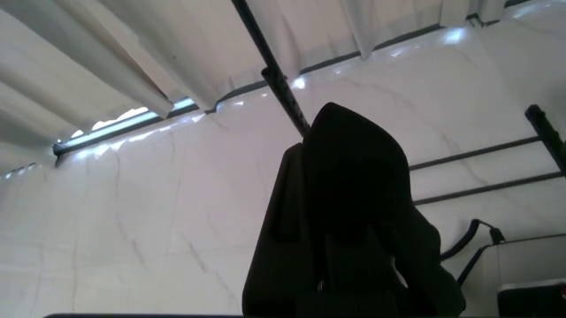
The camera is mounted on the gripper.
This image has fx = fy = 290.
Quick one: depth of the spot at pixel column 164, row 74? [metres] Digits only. 1.54
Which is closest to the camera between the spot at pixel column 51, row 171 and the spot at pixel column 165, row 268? spot at pixel column 165, row 268
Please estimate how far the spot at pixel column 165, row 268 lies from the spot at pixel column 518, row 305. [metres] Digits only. 1.30
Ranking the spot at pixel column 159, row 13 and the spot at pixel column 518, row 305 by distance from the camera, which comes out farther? spot at pixel column 159, row 13
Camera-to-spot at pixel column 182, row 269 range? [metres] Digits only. 1.30
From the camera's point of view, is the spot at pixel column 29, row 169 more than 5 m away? No.
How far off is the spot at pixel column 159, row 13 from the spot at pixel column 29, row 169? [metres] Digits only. 1.94
